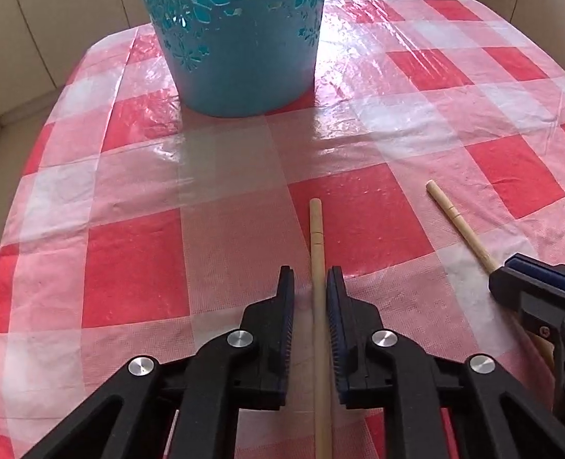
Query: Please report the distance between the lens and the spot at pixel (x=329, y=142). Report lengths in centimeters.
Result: 17.2 cm
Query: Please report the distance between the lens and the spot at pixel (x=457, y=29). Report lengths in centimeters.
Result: 24.1 cm
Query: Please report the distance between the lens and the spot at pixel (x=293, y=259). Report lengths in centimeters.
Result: 13.8 cm
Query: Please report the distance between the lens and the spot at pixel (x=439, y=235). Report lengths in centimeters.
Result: 13.8 cm
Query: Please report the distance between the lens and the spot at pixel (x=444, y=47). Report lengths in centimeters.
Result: 22.3 cm
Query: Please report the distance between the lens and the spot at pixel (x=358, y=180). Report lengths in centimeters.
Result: 15.8 cm
